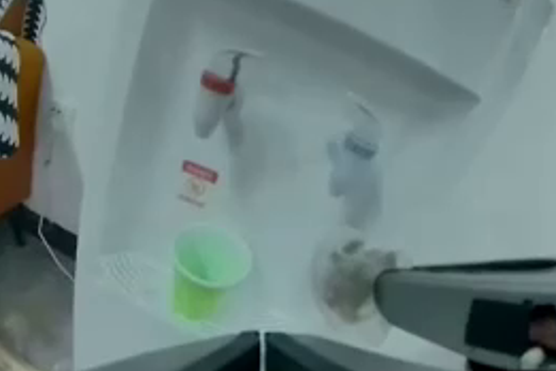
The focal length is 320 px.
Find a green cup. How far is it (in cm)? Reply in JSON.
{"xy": [214, 263], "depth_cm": 30.9}
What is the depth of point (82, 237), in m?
0.32
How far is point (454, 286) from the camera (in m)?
0.11
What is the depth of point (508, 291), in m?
0.10
